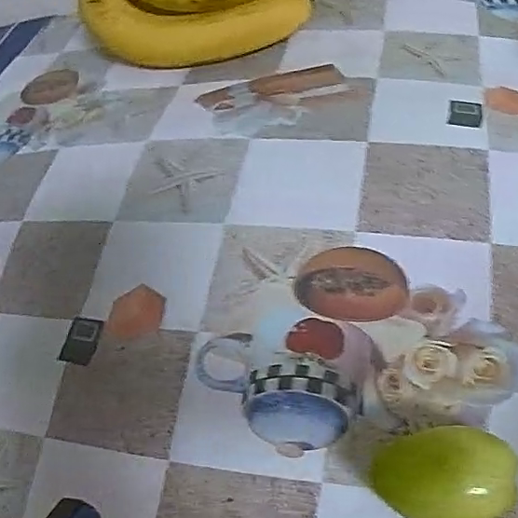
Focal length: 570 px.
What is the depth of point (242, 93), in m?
0.330
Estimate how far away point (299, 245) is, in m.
0.273
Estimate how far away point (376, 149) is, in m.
0.297
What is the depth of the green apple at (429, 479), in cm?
20.0
